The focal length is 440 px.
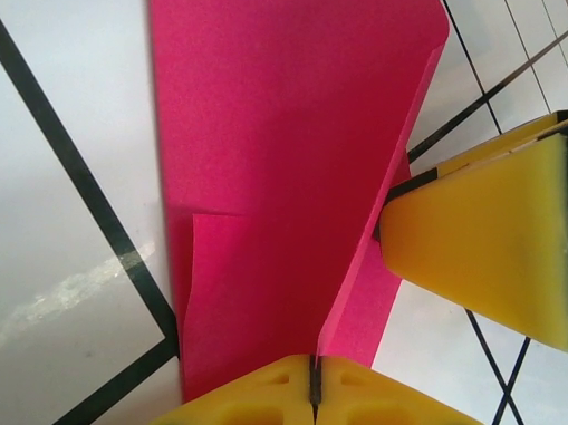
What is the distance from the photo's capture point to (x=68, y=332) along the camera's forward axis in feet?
0.249

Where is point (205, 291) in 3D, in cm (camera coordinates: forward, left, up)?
(9.3, 1.6, -1.7)

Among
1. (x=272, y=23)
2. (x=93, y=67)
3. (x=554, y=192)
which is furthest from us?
(x=272, y=23)

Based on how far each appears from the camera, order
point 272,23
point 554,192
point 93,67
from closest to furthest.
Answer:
point 554,192 → point 93,67 → point 272,23

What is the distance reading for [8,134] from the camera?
0.077 m

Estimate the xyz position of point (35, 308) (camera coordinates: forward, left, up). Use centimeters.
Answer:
(7.4, 4.1, -1.6)

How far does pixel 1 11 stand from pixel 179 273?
0.057m

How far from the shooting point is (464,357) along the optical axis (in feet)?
0.501

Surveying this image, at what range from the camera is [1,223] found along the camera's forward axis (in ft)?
0.242

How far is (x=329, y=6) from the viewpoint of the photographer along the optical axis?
0.467 ft

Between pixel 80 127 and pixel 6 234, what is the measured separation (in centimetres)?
2.4

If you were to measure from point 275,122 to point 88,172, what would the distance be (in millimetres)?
48

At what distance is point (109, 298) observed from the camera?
0.082 m

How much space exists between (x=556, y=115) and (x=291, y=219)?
88 millimetres

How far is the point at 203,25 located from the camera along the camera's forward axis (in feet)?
0.358

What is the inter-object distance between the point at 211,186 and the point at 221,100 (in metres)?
0.022

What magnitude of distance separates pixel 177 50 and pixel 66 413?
7.7 centimetres

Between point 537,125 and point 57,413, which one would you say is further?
point 537,125

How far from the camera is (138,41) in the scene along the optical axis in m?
0.098

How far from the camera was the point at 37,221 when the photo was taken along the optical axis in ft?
0.253

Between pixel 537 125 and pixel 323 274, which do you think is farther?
pixel 537 125

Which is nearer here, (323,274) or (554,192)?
(554,192)

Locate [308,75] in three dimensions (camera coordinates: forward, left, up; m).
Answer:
(0.127, -0.007, 0.039)
